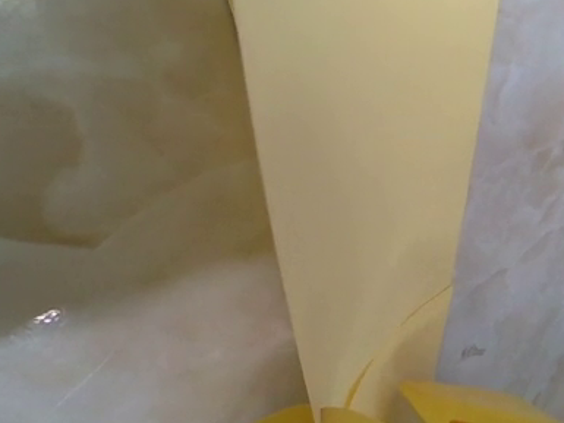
Give me the direct distance from the surface at 380,252 to the paper at pixel 364,133.
Answer:
1.3 inches.
Distance of the surface at 353,324 relative to the surface at 53,65?
Answer:
3.7 inches.
distance camera the paper at pixel 364,133
Answer:
4.9 inches.
Estimate the camera's range to the surface at 53,65.
Answer:
3.4 inches.
which is nearer, the surface at 380,252 or the surface at 557,338
Answer:
The surface at 380,252.
is the surface at 229,8 behind the surface at 260,392 depth-wise
(yes/no)
Answer:
No.
How far does the camera sit from the surface at 72,227?
Answer:
3.8 inches.
Between the surface at 229,8 and the surface at 557,338, what's the distance?
Answer:
7.8 inches.
